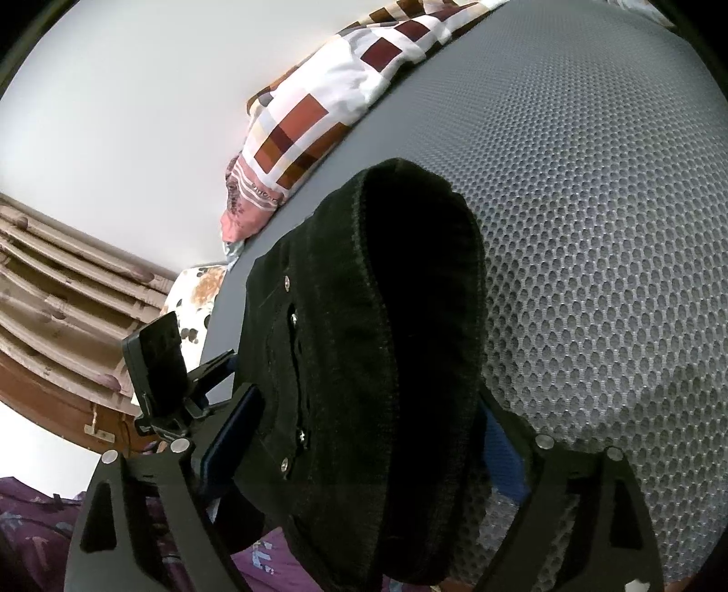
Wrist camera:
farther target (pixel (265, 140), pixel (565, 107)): Pixel (265, 140)
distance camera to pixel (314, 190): 38 centimetres
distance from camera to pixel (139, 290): 101 centimetres
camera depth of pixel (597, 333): 7 centimetres
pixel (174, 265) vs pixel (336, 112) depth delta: 77 centimetres
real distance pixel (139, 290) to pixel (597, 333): 148 centimetres
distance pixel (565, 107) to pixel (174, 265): 143 centimetres
